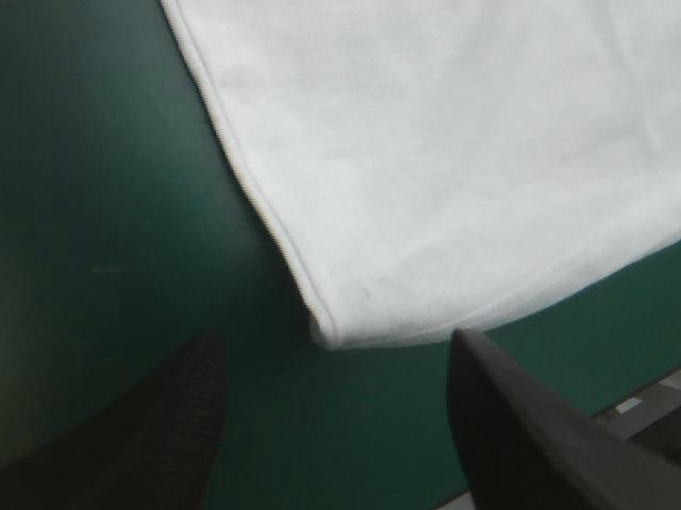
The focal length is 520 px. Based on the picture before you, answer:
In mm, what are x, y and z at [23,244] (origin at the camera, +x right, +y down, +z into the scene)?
(-88, 5, 150)

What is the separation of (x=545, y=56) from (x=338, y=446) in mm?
160

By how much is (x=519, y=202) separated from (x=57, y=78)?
6.20 inches

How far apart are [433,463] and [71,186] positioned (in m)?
0.154

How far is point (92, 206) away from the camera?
15.4 cm

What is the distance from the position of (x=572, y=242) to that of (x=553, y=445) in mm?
141

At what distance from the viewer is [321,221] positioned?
6.70 inches

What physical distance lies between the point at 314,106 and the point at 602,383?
0.161 m

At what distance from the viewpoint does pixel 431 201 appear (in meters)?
0.185

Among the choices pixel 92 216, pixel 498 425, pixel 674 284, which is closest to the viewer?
pixel 498 425

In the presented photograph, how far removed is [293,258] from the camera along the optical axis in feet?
0.531

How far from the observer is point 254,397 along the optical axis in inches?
6.75

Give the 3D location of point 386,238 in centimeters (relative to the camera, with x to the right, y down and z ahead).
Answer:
(1.7, 0.3, 17.7)

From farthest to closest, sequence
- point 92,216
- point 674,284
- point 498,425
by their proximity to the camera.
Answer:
point 674,284, point 92,216, point 498,425

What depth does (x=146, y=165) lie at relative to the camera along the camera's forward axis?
0.157m

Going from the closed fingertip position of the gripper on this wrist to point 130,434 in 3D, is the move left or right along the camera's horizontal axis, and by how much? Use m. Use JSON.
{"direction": "left", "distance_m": 0.031}

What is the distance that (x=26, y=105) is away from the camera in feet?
0.482

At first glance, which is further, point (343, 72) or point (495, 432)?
point (343, 72)

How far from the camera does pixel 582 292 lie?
210mm

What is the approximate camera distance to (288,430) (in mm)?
176

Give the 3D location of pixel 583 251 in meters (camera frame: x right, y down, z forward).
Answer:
(0.093, 0.008, 0.198)

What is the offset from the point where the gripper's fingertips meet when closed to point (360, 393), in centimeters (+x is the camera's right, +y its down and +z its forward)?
(0.7, 2.6, 6.3)

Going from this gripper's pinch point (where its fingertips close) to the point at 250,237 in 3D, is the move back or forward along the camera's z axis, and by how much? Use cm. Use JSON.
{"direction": "forward", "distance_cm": 4.8}

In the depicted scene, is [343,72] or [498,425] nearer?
[498,425]

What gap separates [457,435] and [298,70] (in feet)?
0.381

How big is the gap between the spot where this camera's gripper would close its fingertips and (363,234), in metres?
0.062
